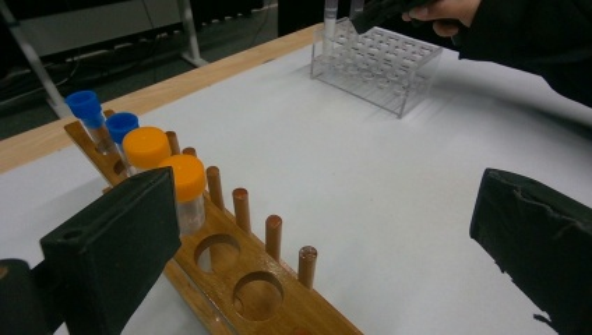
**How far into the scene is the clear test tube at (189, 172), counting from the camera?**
It's 135 mm away.

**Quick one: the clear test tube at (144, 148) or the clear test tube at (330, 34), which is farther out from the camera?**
It's the clear test tube at (330, 34).

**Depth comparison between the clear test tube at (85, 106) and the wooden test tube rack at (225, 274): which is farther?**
The clear test tube lies farther out.

